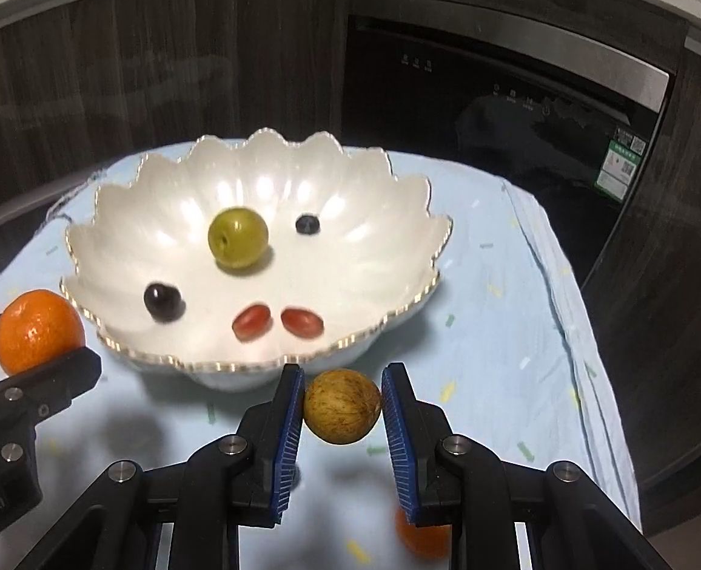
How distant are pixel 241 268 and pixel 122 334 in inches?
4.69

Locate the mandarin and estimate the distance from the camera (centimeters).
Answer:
[38,332], 10.2 centimeters

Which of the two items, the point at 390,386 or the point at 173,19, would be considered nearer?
the point at 390,386

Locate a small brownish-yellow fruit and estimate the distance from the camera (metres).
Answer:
(342, 406), 0.104 metres

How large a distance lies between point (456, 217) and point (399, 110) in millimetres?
340

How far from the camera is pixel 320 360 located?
0.576 ft

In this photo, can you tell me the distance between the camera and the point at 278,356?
0.23 m

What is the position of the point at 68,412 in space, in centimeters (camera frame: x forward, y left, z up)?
(18.6, 18.7, -8.7)

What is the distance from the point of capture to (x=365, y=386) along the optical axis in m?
0.11

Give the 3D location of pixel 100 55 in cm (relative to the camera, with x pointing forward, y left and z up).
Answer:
(41.3, 40.1, 36.7)

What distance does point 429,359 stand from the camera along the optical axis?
0.25 meters

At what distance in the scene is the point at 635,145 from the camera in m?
0.31

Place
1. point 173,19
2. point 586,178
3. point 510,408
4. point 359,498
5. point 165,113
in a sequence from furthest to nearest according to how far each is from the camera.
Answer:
point 165,113
point 173,19
point 586,178
point 510,408
point 359,498

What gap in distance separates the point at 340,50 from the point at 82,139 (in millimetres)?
529

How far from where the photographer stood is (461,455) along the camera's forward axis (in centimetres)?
7.1

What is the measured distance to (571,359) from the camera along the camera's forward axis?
24.3cm

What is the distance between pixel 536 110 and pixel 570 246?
0.19m

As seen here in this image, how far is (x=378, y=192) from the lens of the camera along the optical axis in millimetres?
320

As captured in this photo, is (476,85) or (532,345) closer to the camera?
(532,345)
